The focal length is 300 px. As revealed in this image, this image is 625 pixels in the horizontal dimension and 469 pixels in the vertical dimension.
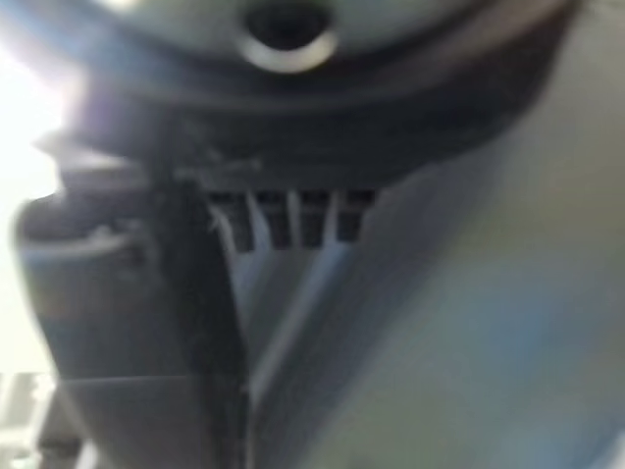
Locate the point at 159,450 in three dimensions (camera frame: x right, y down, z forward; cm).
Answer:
(-3.6, 5.0, 6.7)

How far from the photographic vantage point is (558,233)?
0.298 feet

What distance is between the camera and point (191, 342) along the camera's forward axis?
0.06 metres

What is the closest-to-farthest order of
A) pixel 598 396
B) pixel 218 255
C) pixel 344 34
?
pixel 344 34 < pixel 218 255 < pixel 598 396

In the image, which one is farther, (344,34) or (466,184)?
(466,184)

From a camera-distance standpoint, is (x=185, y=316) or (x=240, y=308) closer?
(x=185, y=316)

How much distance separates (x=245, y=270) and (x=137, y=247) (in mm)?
56

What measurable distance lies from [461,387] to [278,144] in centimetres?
10.5

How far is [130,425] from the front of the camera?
6.3 centimetres

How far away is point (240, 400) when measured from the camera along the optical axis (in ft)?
0.25

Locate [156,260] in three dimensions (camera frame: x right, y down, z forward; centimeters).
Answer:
(-2.9, 0.5, 5.5)

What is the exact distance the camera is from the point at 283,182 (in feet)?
0.21

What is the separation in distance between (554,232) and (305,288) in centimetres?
8.2

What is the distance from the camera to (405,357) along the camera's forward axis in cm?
10.8

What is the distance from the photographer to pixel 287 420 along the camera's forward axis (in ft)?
0.40

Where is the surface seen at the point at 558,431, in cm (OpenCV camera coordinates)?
(8.3, 6.6, 9.7)

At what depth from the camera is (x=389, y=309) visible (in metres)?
0.11

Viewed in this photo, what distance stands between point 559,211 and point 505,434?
79 millimetres

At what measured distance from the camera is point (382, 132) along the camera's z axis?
57 millimetres

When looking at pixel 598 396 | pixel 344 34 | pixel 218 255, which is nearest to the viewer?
pixel 344 34

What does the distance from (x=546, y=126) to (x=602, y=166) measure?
36 millimetres

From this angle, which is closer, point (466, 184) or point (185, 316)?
point (185, 316)

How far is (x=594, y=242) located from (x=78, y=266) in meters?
0.13
